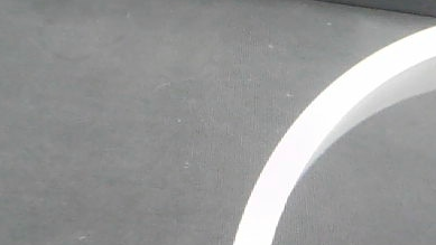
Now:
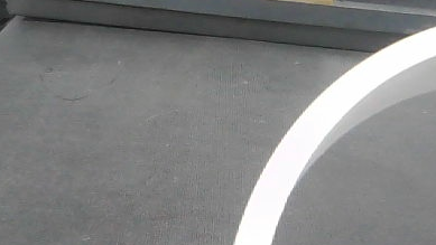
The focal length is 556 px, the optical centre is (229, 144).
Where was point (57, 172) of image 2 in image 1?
[51, 151]
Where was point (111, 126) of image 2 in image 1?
[116, 95]
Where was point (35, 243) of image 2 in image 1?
[20, 241]
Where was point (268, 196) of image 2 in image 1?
moved
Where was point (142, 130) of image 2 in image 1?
[152, 101]
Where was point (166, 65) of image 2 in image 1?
[181, 21]
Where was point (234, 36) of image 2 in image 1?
out of view
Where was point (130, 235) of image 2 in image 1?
[132, 235]
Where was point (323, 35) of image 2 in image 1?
out of view
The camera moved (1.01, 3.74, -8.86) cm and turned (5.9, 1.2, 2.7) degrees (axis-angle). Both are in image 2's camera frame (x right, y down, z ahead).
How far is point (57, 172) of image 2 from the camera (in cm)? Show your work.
Match in image 1: (51, 151)
Lens distortion: small
Without the rotation = (51, 151) rotated by (-5.9, -1.2, -2.7) degrees = (39, 218)
Shift in y = 218 - 172 = 46 px
Pixels from centre = 218 - 144 = 74 px
Depth = (focal length × move down - pixels from centre × move ahead) / shift = (556 × 3.74 - 74 × (-8.86)) / 46 = (2079.44 - (-655.64)) / 46 = 2735.08 / 46 = 59.5 cm
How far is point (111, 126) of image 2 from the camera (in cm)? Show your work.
Match in image 1: (116, 95)
Lens distortion: small
Without the rotation = (116, 95) rotated by (-5.9, -1.2, -2.7) degrees = (103, 158)
Shift in y = 158 - 126 = 32 px
Pixels from centre = 158 - 144 = 14 px
Depth = (focal length × move down - pixels from centre × move ahead) / shift = (556 × 3.74 - 14 × (-8.86)) / 32 = (2079.44 - (-124.04)) / 32 = 2203.48 / 32 = 68.9 cm
